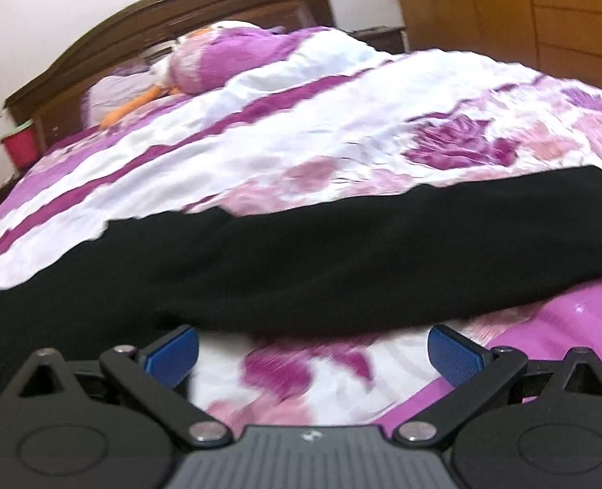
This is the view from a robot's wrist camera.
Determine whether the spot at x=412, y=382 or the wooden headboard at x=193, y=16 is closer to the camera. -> The spot at x=412, y=382
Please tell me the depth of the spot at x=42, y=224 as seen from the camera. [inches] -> About 19.1 inches
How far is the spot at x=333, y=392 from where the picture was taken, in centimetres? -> About 15.8 centimetres
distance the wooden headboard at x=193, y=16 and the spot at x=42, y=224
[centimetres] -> About 179.6 centimetres
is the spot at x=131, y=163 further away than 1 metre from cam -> No
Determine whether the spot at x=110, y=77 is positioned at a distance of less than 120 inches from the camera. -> Yes
